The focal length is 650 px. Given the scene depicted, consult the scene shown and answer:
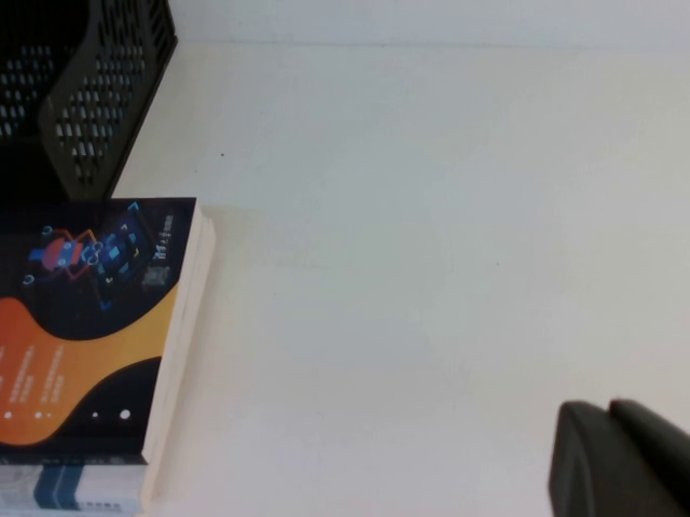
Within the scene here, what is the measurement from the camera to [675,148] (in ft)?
1.704

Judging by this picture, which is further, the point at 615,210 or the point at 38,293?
the point at 615,210

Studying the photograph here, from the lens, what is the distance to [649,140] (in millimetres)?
526

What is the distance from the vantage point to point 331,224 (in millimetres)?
477

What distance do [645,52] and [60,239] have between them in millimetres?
524

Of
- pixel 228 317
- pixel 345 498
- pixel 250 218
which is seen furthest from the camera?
pixel 250 218

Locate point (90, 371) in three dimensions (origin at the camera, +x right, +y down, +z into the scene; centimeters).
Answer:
(-13.2, 5.1, 34.4)

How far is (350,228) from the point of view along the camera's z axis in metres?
0.474

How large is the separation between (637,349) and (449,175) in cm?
18.9

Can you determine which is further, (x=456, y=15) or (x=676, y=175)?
(x=456, y=15)

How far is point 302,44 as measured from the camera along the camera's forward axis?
0.630 metres

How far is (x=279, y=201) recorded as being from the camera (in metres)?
0.493

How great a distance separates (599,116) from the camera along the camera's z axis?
546 mm

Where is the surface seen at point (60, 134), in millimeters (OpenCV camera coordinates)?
(-180, -89, 421)

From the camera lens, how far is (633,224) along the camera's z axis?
46.8 cm

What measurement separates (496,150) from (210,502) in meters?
0.341

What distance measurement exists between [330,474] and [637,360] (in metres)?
0.197

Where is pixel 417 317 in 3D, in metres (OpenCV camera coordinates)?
(0.049, 0.029, 0.422)

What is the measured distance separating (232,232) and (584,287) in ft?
0.808

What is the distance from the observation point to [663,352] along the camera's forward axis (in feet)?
1.313

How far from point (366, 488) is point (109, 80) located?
0.350m

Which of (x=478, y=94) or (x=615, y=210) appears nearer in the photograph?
(x=615, y=210)

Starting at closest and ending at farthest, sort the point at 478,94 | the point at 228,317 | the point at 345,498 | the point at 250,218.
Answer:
the point at 345,498 < the point at 228,317 < the point at 250,218 < the point at 478,94
